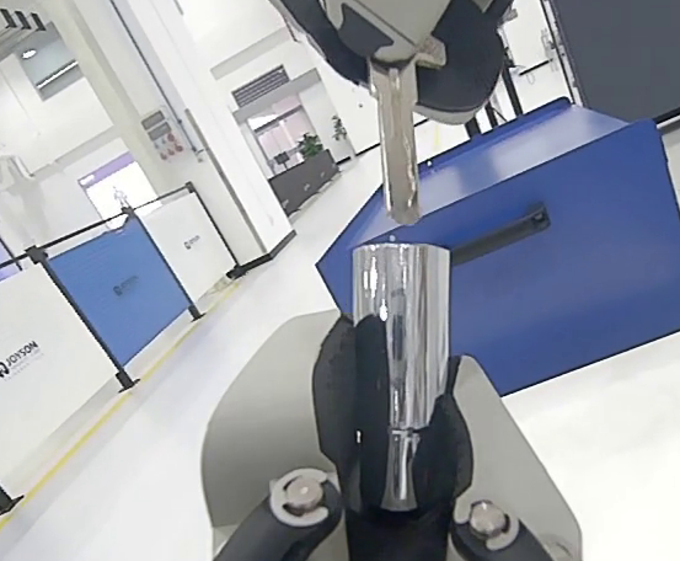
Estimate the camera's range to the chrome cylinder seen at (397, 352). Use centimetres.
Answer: Close to 11.7 cm.
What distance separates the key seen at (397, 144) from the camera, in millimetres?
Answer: Approximately 136 mm.
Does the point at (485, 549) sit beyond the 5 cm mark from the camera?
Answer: yep
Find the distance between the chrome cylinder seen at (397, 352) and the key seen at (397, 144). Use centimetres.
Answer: roughly 4.8 cm
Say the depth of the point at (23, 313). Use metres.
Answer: It's 3.927 m away.
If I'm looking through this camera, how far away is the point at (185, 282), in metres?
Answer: It's about 5.704 m away.
